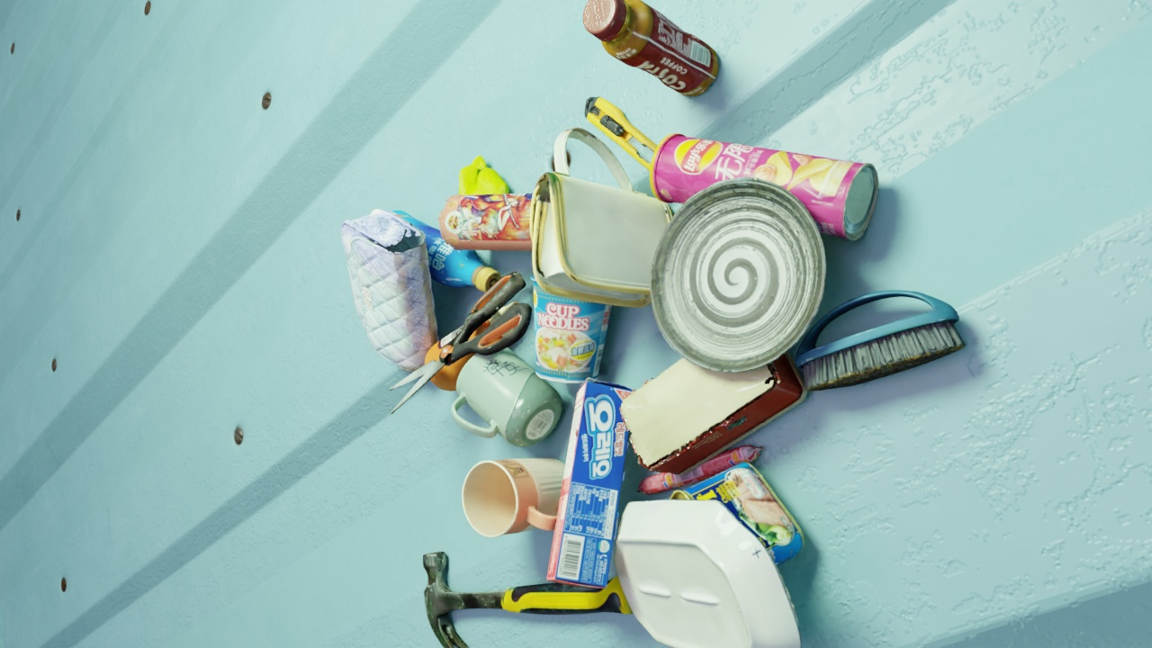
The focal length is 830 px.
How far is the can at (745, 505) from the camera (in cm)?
76.7
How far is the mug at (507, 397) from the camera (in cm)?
95.7
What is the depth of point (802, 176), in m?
0.754
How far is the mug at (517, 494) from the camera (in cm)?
92.0
